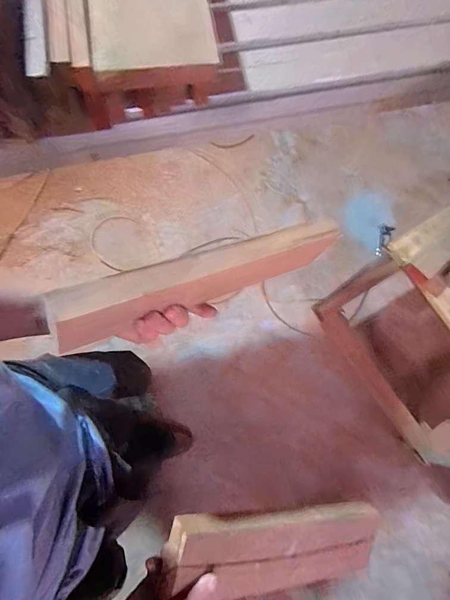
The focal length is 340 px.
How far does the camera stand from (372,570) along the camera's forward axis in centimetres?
119.8

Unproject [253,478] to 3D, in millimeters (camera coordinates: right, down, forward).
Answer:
(105, 650, 1259)

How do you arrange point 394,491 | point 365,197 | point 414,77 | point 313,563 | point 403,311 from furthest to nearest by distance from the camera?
1. point 365,197
2. point 403,311
3. point 394,491
4. point 414,77
5. point 313,563

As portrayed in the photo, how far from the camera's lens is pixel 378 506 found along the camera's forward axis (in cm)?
121.1

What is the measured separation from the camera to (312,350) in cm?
142.0

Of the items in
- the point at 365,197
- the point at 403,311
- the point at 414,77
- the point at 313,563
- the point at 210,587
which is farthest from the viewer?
the point at 365,197

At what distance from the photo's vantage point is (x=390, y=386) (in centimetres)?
140.3

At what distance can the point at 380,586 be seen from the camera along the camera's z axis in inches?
46.12

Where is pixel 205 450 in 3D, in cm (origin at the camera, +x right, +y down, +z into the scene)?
(-7.5, 56.5, 129.2)

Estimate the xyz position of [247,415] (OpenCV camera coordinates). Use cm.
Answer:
(8.6, 44.8, 133.4)

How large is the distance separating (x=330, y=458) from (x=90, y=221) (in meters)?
1.342

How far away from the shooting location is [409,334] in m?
1.460

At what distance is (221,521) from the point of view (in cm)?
42.6

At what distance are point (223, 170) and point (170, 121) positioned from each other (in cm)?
97.0

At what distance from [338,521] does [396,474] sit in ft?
3.015

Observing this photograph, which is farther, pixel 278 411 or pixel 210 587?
pixel 278 411

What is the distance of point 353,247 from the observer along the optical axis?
5.513 ft

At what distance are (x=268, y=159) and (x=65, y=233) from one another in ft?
3.208

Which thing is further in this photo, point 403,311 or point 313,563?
point 403,311

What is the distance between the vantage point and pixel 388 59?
2.557 ft

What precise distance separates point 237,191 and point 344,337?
0.807 m

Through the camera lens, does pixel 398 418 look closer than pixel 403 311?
Yes

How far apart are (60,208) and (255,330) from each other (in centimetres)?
99.0
